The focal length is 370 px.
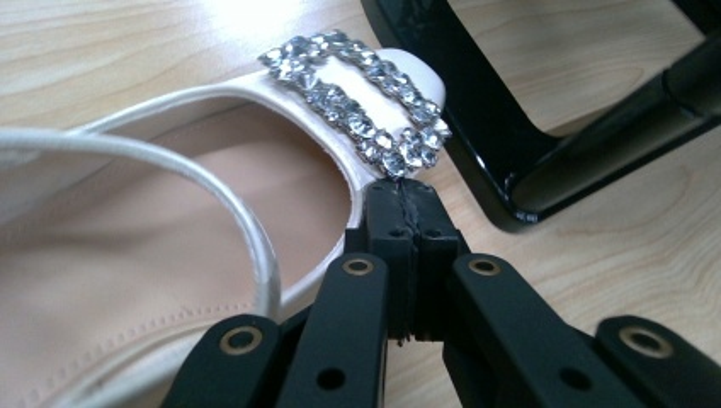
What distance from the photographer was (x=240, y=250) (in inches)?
4.96

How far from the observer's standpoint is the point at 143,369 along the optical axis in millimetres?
103

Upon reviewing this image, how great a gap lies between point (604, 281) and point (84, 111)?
215 millimetres

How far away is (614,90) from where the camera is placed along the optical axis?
0.673 ft

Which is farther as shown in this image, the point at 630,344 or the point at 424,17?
the point at 424,17

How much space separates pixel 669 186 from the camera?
18.7cm

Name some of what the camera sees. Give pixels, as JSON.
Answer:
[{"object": "rhinestone buckle", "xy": [357, 102]}]

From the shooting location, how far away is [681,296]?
16.2 centimetres

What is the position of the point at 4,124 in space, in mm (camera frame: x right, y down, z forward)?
(-120, -27, 123)

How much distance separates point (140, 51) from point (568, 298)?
7.80 inches

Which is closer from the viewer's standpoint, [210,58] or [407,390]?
[407,390]

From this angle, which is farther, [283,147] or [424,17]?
[424,17]

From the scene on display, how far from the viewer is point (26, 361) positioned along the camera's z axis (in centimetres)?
10.1

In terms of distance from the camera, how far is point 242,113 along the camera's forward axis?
14.5 cm

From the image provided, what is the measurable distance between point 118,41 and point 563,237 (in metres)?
0.201

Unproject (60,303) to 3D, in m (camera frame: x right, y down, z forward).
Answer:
(-0.089, 0.029, 0.108)

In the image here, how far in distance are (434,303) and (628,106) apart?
7.6 centimetres

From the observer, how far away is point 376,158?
0.381 ft
